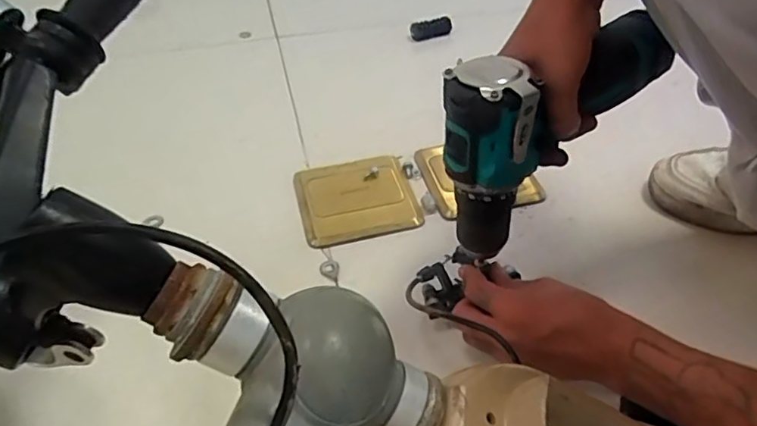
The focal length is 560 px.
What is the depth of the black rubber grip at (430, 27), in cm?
86.6
